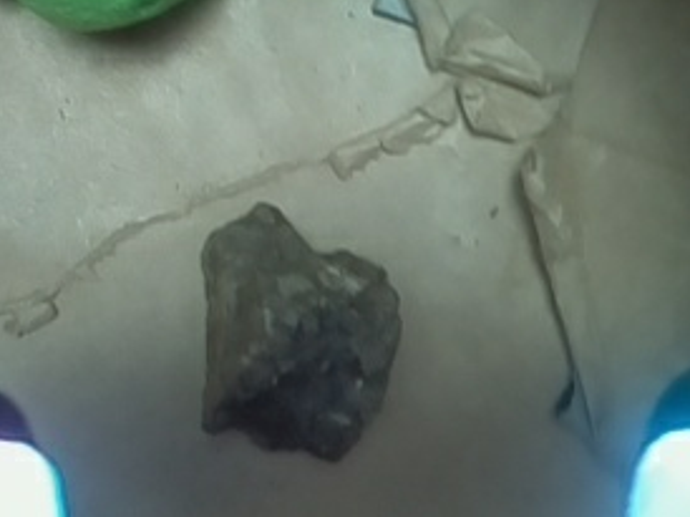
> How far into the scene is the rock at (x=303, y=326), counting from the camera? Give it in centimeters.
12.0 cm
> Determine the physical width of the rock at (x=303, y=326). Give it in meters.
0.029 m
